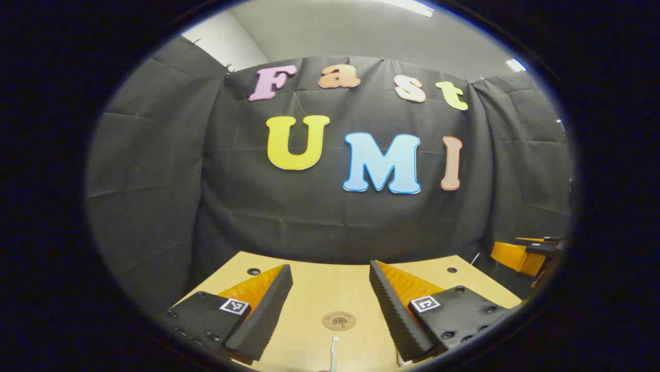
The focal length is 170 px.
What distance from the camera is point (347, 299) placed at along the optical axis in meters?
0.517

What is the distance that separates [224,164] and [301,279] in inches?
37.72

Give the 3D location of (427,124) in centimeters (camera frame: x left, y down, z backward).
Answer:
(-64.6, -48.9, -87.1)

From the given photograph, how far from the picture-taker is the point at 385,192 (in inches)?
35.09

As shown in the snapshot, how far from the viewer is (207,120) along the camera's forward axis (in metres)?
0.933

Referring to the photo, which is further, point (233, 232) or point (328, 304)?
point (233, 232)

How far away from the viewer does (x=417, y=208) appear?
0.873 m

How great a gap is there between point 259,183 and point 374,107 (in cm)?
90.3

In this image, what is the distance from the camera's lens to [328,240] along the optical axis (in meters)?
0.925

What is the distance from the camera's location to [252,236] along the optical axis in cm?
94.6

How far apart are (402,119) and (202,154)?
4.760 feet

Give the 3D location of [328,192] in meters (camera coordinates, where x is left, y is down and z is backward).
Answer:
(0.006, 0.018, -0.934)

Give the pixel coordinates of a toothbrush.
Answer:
[333, 354]

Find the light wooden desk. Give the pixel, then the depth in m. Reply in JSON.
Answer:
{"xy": [319, 290], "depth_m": 0.579}

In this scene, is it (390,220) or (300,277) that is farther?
(390,220)

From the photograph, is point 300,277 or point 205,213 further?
point 205,213

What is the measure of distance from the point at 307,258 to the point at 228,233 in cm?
59.2

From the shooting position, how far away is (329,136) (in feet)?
3.079

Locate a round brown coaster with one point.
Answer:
(340,320)

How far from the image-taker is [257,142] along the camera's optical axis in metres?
0.968
